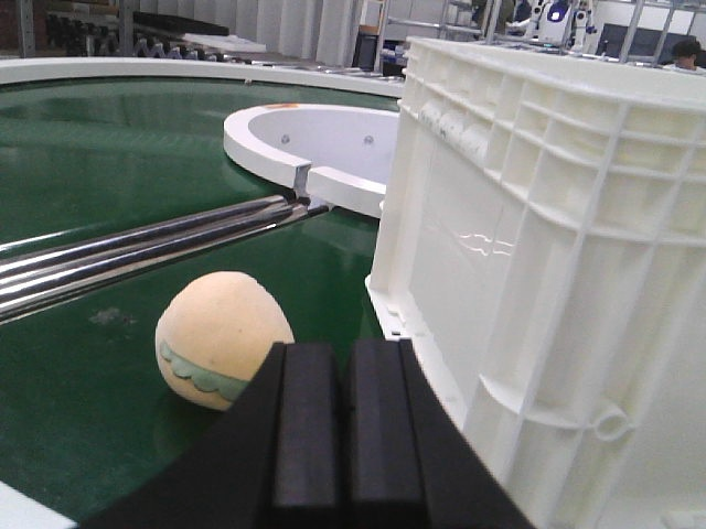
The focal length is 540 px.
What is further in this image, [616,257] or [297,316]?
[297,316]

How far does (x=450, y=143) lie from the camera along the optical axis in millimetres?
335

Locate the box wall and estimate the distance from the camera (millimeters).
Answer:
(530,297), 236 millimeters

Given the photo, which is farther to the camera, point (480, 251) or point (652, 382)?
point (480, 251)

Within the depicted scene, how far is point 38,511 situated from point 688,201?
0.956 ft

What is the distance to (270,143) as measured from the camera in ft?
3.425

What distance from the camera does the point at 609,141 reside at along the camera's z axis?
0.194 metres

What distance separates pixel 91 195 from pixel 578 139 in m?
0.573

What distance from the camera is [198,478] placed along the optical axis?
0.233 feet

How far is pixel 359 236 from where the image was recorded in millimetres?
620

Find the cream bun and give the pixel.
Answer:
[221, 337]

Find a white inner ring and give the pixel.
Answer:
(303, 149)

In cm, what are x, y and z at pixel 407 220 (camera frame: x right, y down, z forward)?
(5.4, -1.4, 43.2)

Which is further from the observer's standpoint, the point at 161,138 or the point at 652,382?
the point at 161,138

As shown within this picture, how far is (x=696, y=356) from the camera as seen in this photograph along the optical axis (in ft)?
0.756

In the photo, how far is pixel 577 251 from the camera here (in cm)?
21.1

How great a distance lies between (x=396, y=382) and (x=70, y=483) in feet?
0.782

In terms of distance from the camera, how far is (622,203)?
0.204 metres

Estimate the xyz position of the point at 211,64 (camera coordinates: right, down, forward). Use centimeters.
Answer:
(-36.5, -49.8, 156.7)

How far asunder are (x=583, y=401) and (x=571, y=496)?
0.182 ft
